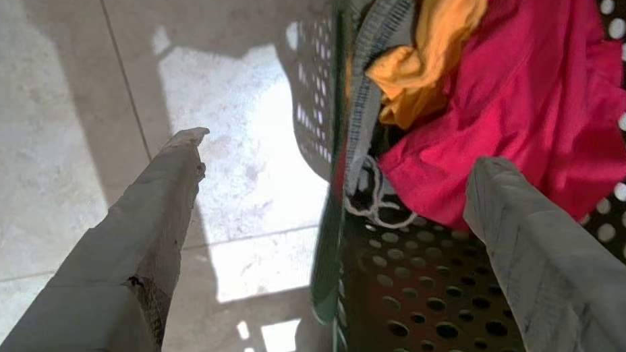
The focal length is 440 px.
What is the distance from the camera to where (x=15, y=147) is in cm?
48.2

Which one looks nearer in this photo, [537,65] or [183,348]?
[537,65]

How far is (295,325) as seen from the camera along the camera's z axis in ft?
2.021

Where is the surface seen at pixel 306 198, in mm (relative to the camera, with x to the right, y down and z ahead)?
(-9, 28, 546)

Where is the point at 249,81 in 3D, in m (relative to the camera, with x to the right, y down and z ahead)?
(-0.072, -0.105, 0.487)

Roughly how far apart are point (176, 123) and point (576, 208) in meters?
0.401

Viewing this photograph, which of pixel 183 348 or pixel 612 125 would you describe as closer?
pixel 612 125

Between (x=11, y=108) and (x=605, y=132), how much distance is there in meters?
0.575

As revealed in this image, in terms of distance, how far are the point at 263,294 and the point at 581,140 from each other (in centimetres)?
41.3

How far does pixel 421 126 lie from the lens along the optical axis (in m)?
0.391

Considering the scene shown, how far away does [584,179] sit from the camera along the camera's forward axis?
342 millimetres

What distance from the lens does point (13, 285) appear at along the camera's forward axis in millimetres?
537

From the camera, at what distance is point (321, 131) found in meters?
0.515

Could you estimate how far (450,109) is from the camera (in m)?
0.364

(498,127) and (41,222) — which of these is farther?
(41,222)

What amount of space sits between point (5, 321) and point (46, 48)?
36.3 centimetres

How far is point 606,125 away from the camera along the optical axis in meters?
0.354

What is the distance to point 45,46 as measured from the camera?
1.479 feet

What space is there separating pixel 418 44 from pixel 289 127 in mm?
190

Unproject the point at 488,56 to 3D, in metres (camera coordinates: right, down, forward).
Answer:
(0.131, -0.090, 0.333)

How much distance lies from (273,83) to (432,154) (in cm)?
20.6
